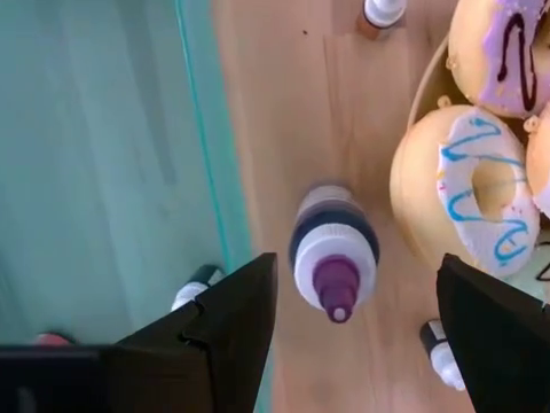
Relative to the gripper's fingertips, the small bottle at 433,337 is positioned 51 mm right, 92 mm down and 85 mm forward.
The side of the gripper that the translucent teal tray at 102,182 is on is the left.
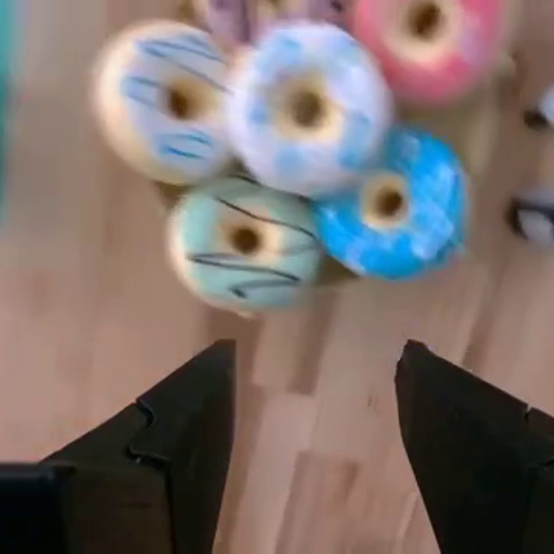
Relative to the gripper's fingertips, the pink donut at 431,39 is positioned 68 mm right, 85 mm up and 186 mm forward.
